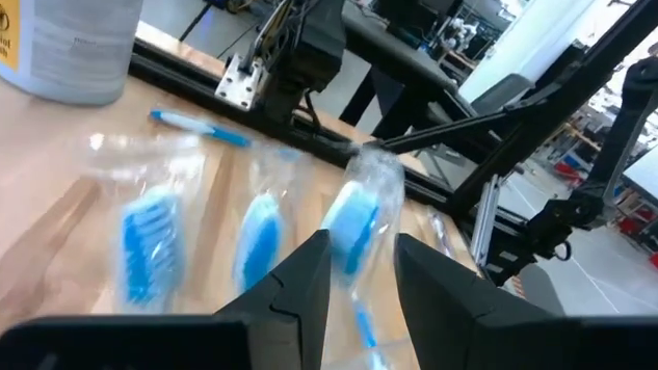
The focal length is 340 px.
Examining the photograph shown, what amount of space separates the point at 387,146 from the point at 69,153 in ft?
1.257

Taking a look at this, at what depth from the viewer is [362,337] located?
0.300 meters

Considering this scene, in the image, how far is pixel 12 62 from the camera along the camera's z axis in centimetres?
29.8

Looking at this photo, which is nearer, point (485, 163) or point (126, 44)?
point (126, 44)

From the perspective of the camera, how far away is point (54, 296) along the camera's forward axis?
0.673 ft

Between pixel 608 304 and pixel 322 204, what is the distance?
11.960 feet

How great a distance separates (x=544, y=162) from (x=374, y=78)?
490.5 cm

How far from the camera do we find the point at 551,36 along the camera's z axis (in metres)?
3.454

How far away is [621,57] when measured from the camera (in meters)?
0.440

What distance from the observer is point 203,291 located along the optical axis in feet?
0.845

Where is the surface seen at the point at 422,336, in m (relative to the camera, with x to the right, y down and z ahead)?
(0.023, 0.037, 0.082)

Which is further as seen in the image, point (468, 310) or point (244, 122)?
point (244, 122)

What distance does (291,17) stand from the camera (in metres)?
0.407

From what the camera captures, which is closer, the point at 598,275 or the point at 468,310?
the point at 468,310

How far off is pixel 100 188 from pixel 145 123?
0.115 metres

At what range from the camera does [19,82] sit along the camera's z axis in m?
0.306

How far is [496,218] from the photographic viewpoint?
0.682 m

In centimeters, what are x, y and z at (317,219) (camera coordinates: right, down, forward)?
(-1.3, 4.1, 39.8)

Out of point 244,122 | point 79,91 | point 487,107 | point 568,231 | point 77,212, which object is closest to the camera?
point 77,212

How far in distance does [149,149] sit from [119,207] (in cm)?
8.8

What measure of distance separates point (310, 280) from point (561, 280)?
343.7cm

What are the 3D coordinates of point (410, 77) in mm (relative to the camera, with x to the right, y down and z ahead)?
(201, -267, 833)

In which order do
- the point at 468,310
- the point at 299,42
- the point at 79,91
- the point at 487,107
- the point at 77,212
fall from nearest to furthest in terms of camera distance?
1. the point at 468,310
2. the point at 77,212
3. the point at 79,91
4. the point at 299,42
5. the point at 487,107
